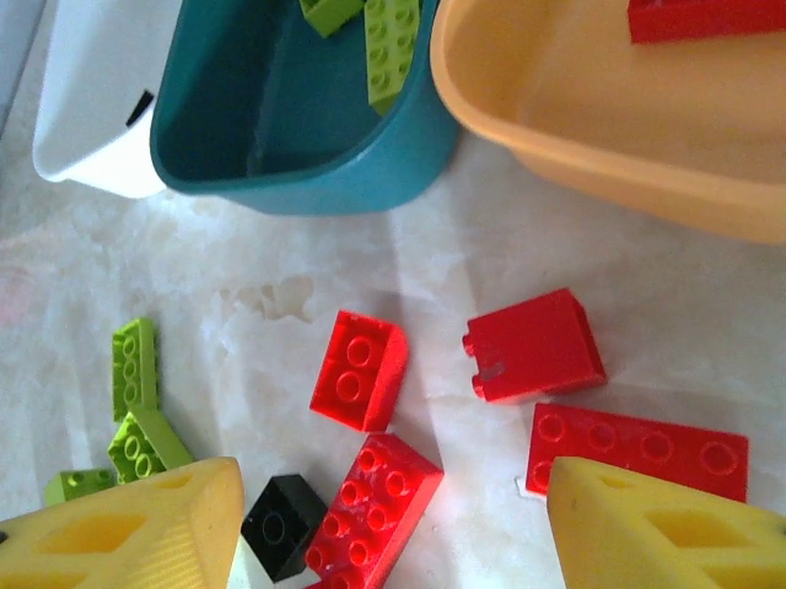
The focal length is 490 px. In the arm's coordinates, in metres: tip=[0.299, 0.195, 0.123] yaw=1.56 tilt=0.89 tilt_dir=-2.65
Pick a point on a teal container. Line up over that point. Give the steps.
Teal container: at (265, 123)
Where the gripper would land: (530, 465)
Gap right in the image ≈ -0.149 m
Gap up in the image ≈ 0.203 m
Image right, in the arm's axes = (cos(yaw), sin(yaw)) = (cos(1.56), sin(1.56)) = (0.011, 1.000)
Image up, in the arm's axes = (-sin(yaw), cos(yaw)) = (-1.000, 0.011)
Move = gap right · image right + gap up · image up = -0.149 · (0.011, 1.000) + 0.203 · (-1.000, 0.011) = (-0.205, -0.147) m
Goal = tip + move = (0.299, 0.195) + (-0.205, -0.147) = (0.094, 0.048) m
Distance to move = √((-0.205)² + (-0.147)²) = 0.252 m
Lined up to begin with (within 0.02 m)? 0.252 ≥ 0.02, so no
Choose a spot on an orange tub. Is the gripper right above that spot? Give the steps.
Orange tub: at (669, 129)
Where the gripper would land: (530, 465)
Gap right in the image ≈ 0.063 m
Gap up in the image ≈ 0.124 m
Image right, in the arm's axes = (cos(yaw), sin(yaw)) = (cos(1.56), sin(1.56)) = (0.011, 1.000)
Image up, in the arm's axes = (-sin(yaw), cos(yaw)) = (-1.000, 0.011)
Move = gap right · image right + gap up · image up = 0.063 · (0.011, 1.000) + 0.124 · (-1.000, 0.011) = (-0.123, 0.064) m
Goal = tip + move = (0.299, 0.195) + (-0.123, 0.064) = (0.176, 0.259) m
Distance to move = √((-0.123)² + 0.064²) = 0.139 m
Lined up (within 0.02 m)? 0.139 ≥ 0.02, so no
